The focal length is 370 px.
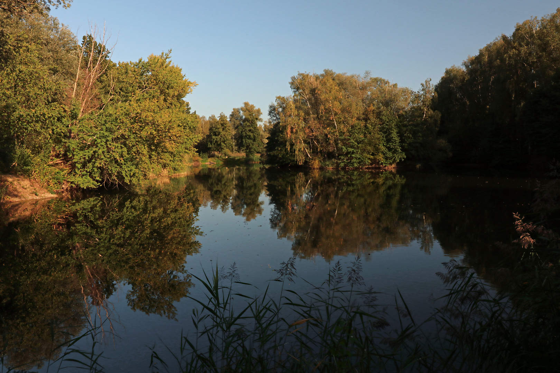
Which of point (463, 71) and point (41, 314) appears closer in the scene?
point (41, 314)

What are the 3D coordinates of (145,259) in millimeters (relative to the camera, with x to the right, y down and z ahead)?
(-3232, 1742, 8859)

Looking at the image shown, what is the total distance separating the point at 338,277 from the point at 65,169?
17.7 meters

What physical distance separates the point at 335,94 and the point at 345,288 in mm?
41983

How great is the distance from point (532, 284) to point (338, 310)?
2662 millimetres

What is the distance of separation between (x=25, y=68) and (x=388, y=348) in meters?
19.1

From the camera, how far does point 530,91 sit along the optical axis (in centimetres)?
3756

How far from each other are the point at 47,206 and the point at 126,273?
10.6 meters

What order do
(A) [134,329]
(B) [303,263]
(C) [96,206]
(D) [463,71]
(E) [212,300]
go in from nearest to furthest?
(A) [134,329], (E) [212,300], (B) [303,263], (C) [96,206], (D) [463,71]

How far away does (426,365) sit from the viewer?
3809 millimetres

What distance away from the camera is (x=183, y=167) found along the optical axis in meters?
35.4

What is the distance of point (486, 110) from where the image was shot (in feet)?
166

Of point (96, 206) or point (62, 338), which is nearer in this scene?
point (62, 338)

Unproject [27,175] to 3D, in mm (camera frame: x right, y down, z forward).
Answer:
(-12065, -538, 17703)

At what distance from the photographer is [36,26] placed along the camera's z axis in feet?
81.9

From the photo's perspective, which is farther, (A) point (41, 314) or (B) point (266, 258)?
(B) point (266, 258)

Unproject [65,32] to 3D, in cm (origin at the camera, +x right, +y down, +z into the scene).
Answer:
(-1716, -1234, 2966)

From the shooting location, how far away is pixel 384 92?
5166cm

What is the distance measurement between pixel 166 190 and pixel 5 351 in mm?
19713

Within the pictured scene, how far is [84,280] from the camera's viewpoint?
7469 mm

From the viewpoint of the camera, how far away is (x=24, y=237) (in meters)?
10.7

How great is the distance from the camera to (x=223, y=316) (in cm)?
439

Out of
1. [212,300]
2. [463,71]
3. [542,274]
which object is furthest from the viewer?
[463,71]
